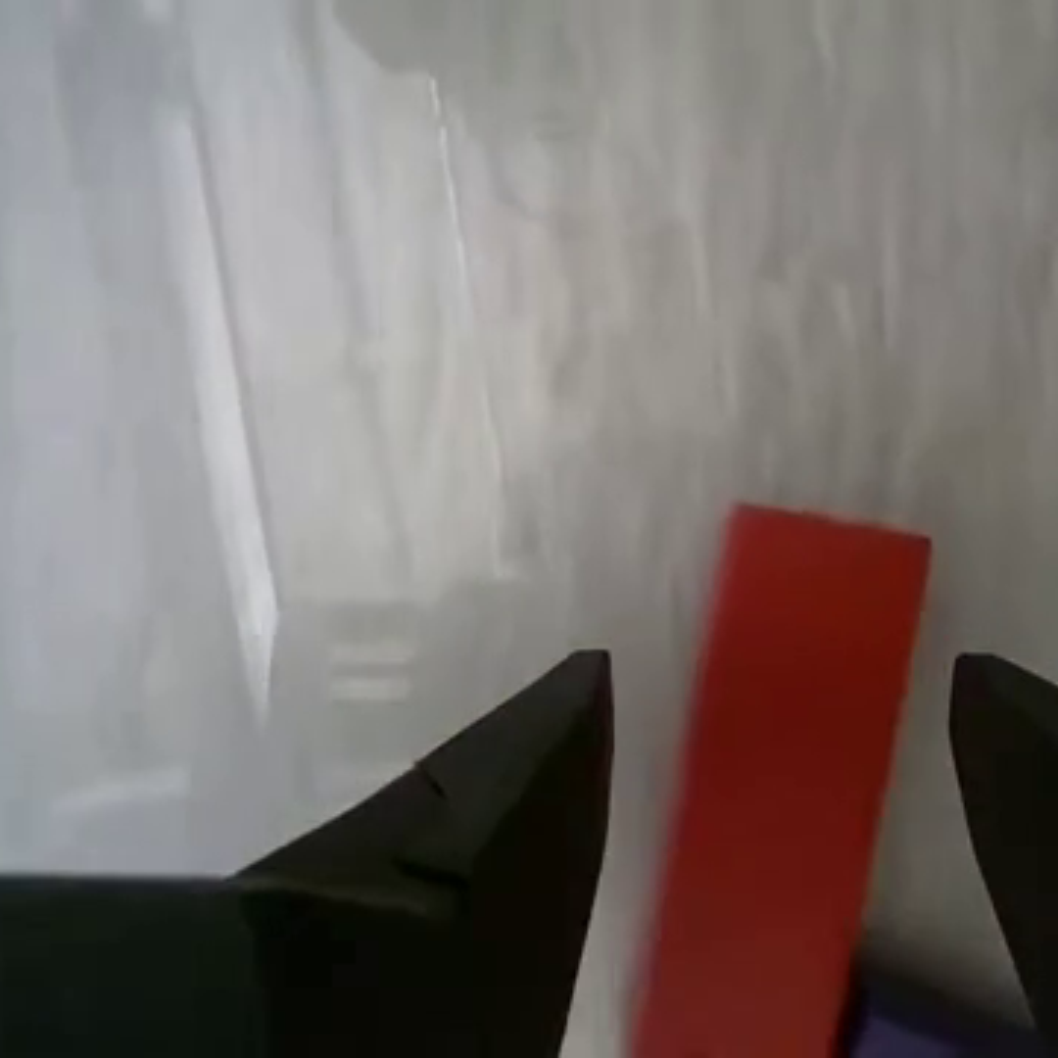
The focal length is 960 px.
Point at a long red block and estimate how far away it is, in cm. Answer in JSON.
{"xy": [800, 680], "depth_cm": 11.3}
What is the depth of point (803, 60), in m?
0.130
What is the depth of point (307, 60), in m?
0.126
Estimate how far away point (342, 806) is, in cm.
12.9
